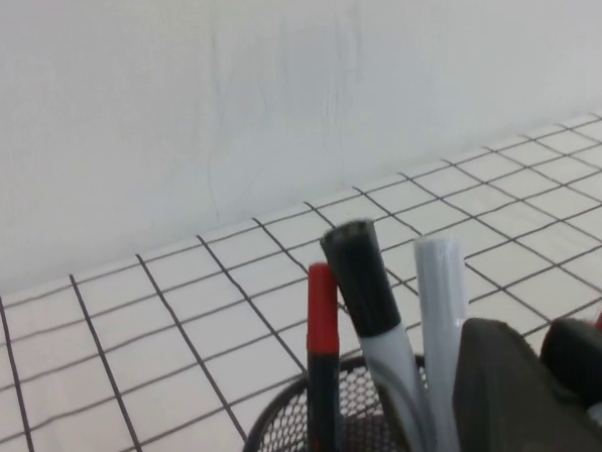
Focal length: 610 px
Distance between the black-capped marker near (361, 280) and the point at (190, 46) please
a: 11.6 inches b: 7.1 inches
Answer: a: 11.6 inches
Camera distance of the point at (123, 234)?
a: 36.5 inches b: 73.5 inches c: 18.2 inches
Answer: c: 18.2 inches
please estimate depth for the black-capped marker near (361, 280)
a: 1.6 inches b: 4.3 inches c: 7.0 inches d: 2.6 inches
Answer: c: 7.0 inches
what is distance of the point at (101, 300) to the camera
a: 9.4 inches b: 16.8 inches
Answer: b: 16.8 inches
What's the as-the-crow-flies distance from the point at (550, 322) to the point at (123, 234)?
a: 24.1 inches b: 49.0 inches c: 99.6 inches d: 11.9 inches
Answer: d: 11.9 inches
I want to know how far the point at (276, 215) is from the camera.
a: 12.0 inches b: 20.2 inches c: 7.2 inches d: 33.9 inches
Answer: b: 20.2 inches
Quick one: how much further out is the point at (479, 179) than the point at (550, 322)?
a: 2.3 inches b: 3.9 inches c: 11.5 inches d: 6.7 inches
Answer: d: 6.7 inches
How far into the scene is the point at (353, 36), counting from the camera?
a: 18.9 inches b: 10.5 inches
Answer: a: 18.9 inches
